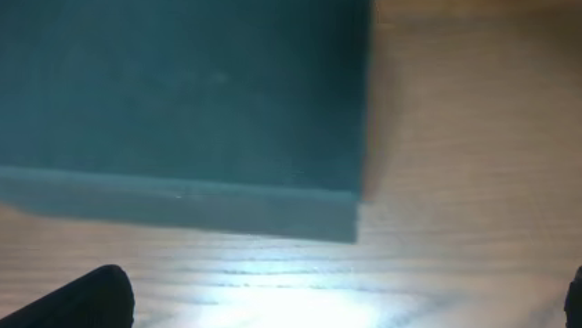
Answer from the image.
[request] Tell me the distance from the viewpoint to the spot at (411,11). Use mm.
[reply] 286 millimetres
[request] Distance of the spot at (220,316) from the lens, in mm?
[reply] 315 millimetres
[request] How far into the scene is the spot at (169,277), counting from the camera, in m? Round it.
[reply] 0.32 metres
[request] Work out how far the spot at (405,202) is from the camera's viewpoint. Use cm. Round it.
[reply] 29 centimetres
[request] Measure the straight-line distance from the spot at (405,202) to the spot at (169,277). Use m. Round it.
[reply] 0.17 metres
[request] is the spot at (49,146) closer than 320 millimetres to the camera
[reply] yes
